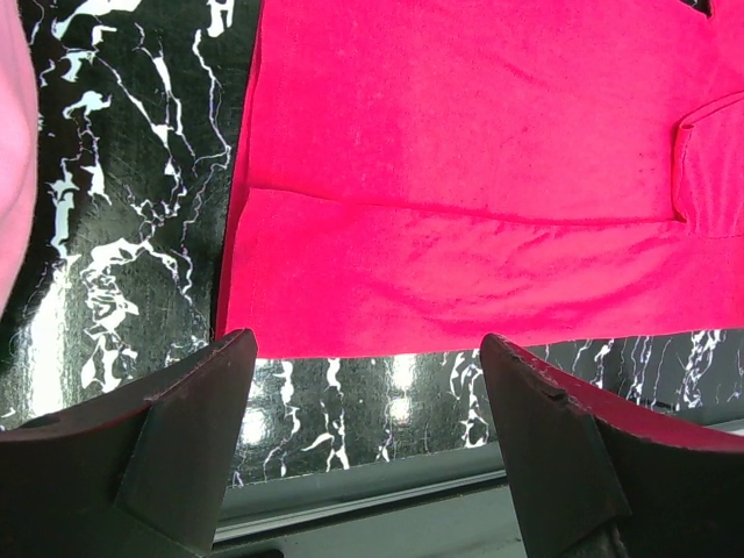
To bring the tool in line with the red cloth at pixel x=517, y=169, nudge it right.
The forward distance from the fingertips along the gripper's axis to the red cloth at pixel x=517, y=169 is 219 mm.
